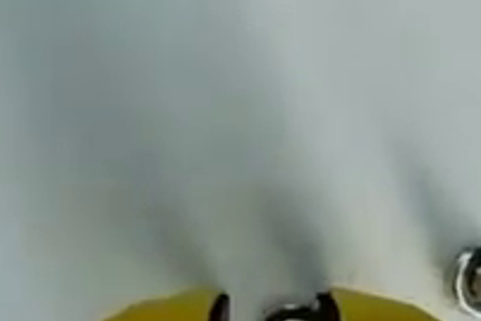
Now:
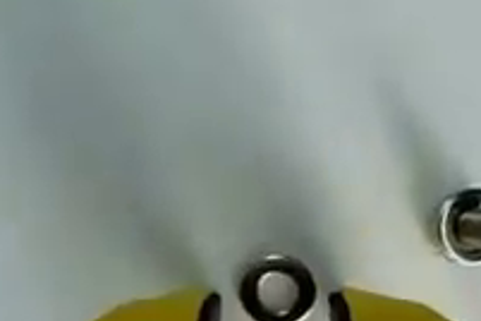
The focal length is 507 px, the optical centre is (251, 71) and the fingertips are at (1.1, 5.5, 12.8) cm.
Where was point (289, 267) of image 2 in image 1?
[306, 313]
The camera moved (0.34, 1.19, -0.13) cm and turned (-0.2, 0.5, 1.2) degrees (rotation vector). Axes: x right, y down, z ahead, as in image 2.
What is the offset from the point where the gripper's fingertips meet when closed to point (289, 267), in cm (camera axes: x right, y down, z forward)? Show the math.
Match in image 1: (306, 313)
Lens distortion: too large to triangulate
Depth by eye: about 12.0 cm
Right of the camera: about 0.9 cm
Down from the camera: about 4.9 cm
From the fingertips = (right, down, depth) - fingertips = (0.9, 4.9, 12.0) - (1.1, 5.5, 12.8) = (-0.2, -0.6, -0.8) cm
Would the fingertips close on that exact spot? yes
